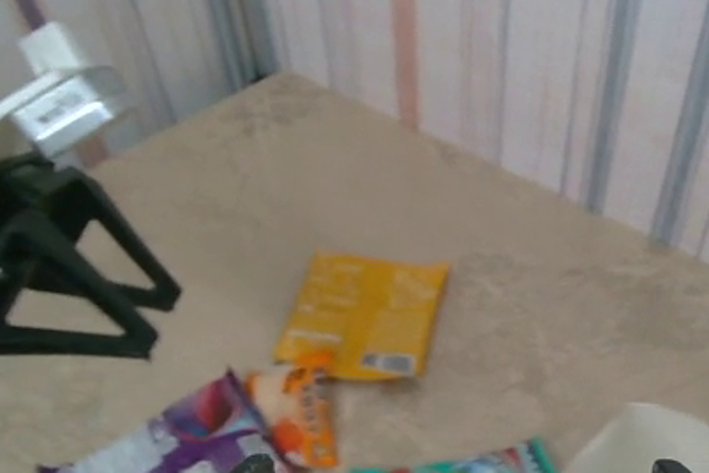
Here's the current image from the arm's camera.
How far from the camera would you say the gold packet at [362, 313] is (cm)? roughly 63.1 cm
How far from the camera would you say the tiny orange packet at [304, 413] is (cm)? roughly 55.3 cm
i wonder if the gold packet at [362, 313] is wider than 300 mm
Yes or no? no
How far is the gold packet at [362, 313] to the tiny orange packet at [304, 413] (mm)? roughly 113 mm
